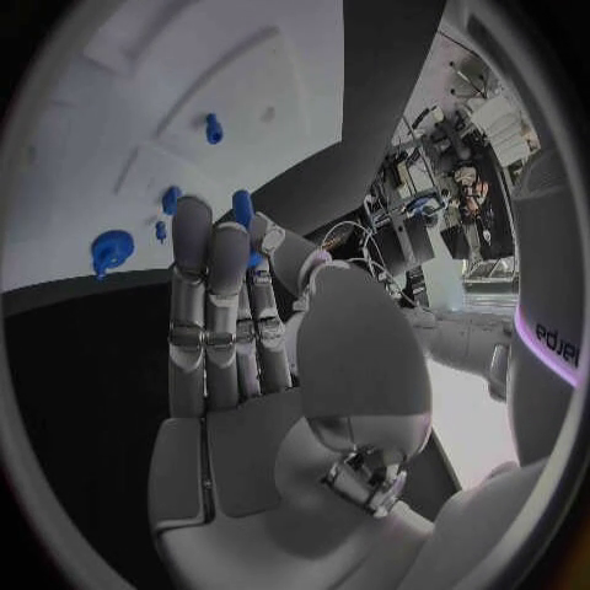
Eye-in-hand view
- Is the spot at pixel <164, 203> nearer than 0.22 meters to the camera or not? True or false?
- True.
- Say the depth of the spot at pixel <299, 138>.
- Approximately 0.167 meters.
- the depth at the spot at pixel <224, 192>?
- Approximately 0.201 meters.
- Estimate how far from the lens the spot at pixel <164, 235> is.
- Approximately 0.166 meters.
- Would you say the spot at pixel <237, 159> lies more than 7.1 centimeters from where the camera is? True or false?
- True.
